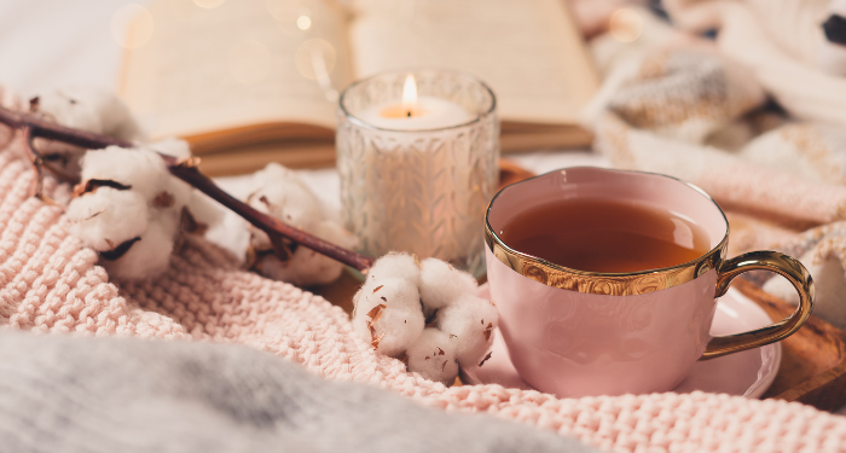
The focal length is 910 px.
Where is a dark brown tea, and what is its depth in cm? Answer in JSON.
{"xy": [606, 234], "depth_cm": 37.0}
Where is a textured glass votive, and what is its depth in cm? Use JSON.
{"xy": [418, 169], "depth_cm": 39.4}
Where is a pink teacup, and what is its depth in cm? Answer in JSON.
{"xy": [620, 305], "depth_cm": 30.9}
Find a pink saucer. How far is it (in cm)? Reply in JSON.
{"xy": [702, 373], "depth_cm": 34.7}
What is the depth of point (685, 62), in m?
0.528
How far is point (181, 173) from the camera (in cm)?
37.1
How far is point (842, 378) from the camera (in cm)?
34.4
